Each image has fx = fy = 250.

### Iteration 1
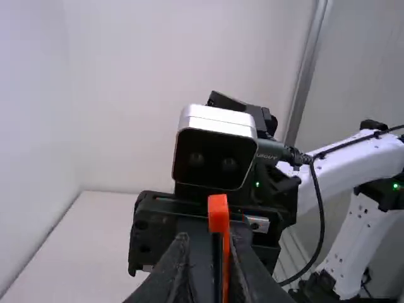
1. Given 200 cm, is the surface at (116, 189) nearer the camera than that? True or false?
true
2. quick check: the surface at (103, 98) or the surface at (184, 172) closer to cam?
the surface at (184, 172)
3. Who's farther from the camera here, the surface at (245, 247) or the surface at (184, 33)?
the surface at (184, 33)
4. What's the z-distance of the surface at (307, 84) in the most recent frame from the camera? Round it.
85 cm

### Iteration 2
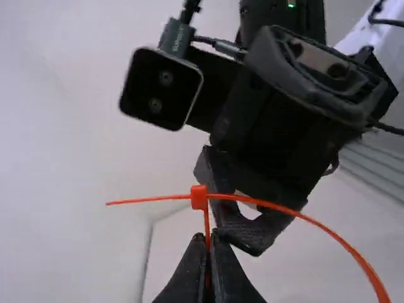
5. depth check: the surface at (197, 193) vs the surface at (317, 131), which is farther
the surface at (317, 131)
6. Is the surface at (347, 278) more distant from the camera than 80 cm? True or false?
false
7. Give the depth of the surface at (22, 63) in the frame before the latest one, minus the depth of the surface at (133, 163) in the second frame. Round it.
-30 cm
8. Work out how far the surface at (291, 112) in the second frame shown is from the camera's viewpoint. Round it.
14 cm
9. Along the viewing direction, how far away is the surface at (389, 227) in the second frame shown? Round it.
52 cm
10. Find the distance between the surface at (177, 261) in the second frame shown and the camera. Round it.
72 cm
